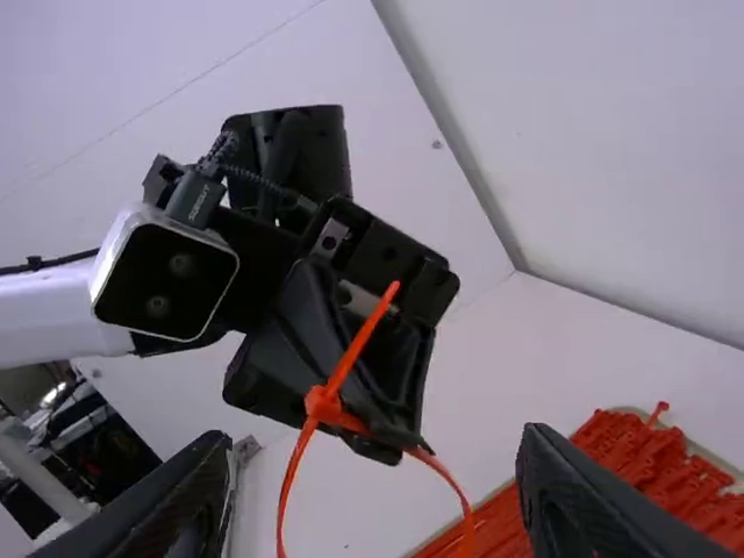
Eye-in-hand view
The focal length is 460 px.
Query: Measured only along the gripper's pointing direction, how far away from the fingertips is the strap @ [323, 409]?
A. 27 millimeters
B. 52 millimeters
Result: A. 27 millimeters
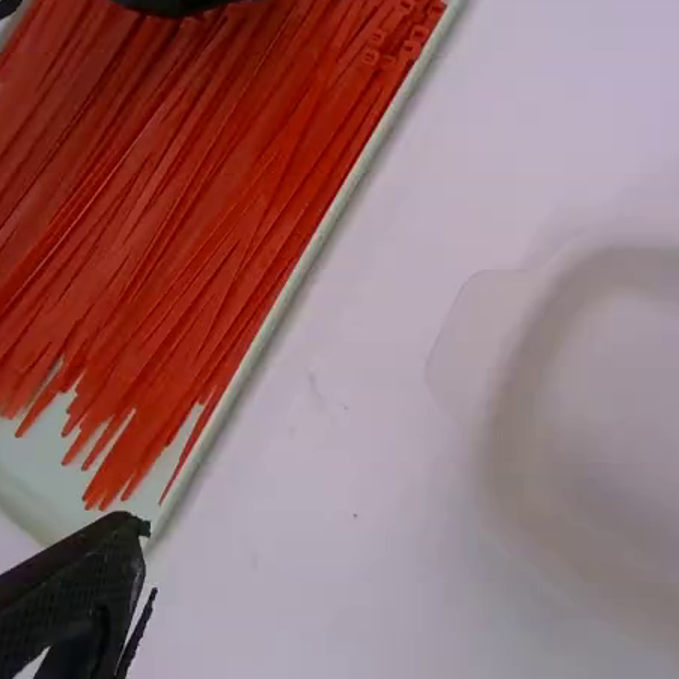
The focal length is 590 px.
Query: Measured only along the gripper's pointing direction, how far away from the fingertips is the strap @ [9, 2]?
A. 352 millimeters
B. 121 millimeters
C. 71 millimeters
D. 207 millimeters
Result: A. 352 millimeters
